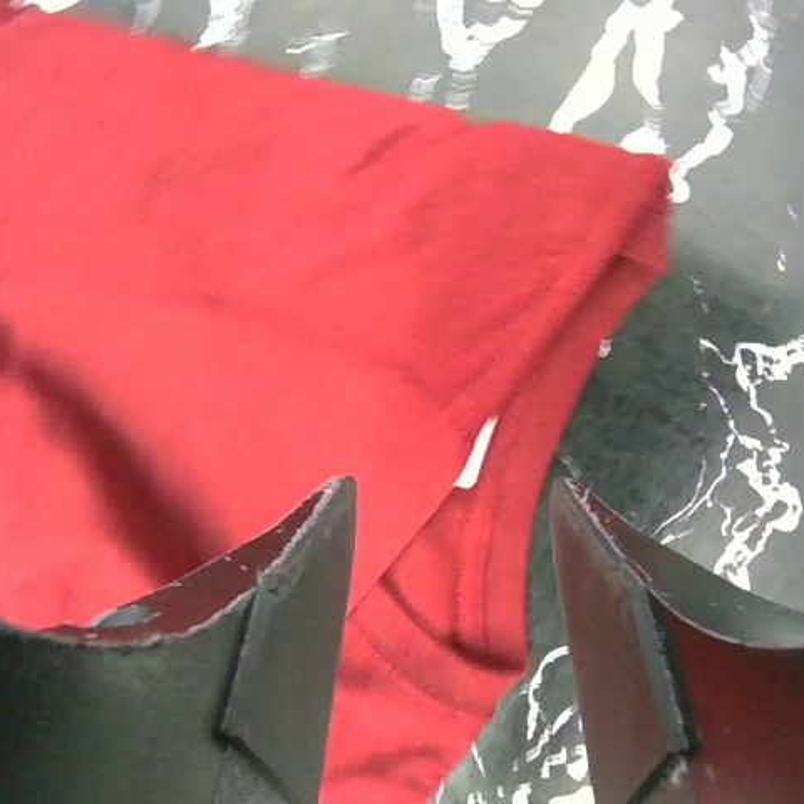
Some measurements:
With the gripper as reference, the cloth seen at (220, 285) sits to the left.
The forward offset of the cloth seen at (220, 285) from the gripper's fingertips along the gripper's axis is 11.0 cm.
